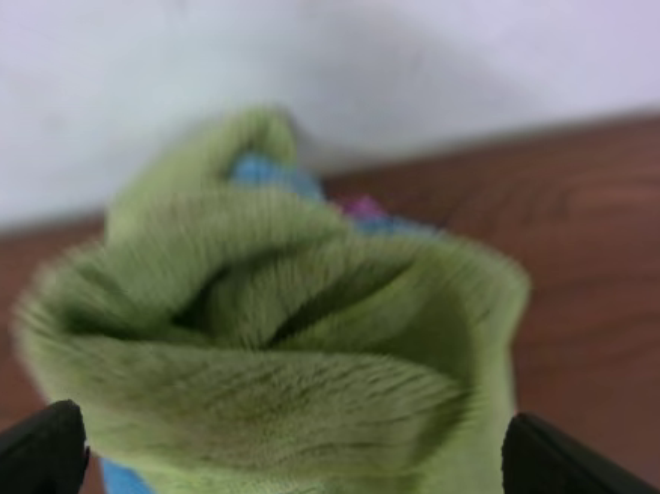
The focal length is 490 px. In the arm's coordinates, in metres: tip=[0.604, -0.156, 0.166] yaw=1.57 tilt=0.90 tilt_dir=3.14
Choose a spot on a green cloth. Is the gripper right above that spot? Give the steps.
Green cloth: at (208, 384)
Where the gripper would land: (291, 472)
Offset right in the image ≈ -0.023 m
Offset up in the image ≈ 0.021 m
Image right, in the arm's axes = (cos(yaw), sin(yaw)) = (cos(1.57), sin(1.57)) = (0.001, 1.000)
Image up, in the arm's axes = (-sin(yaw), cos(yaw)) = (-1.000, 0.001)
Move = offset right × image right + offset up × image up = -0.023 × (0.001, 1.000) + 0.021 × (-1.000, 0.001) = (-0.021, -0.023) m
Target = tip + move = (0.604, -0.156) + (-0.021, -0.023) = (0.583, -0.179) m
Length of the move = √((-0.021)² + (-0.023)²) = 0.031 m
Lined up (within 0.02 m)? 0.031 ≥ 0.02, so no
